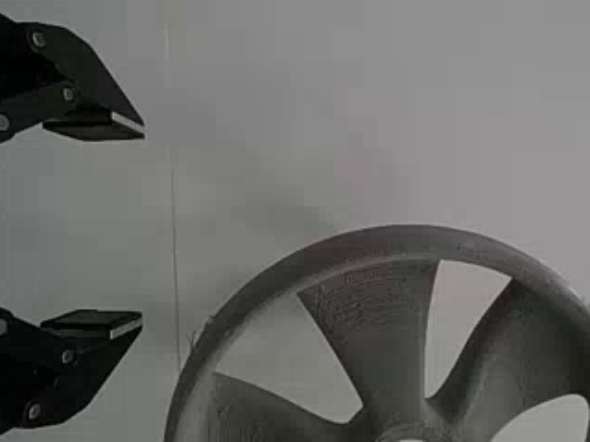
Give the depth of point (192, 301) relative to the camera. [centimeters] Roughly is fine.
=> 44
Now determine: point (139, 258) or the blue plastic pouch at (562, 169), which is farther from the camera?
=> not in the image
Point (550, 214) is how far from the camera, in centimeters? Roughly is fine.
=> 42
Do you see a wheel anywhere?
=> yep
